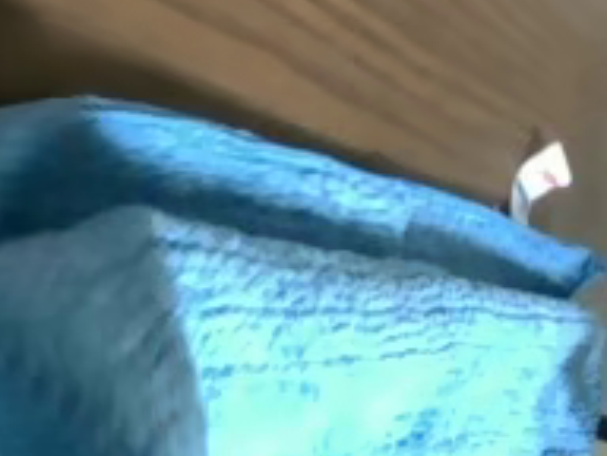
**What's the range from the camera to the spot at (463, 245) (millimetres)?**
About 270 mm.

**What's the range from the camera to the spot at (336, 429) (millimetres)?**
About 196 mm.

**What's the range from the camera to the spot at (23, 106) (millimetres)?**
About 133 mm.

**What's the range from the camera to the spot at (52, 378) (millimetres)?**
About 114 mm.

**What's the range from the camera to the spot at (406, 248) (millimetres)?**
About 240 mm.

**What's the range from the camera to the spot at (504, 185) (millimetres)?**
About 316 mm.

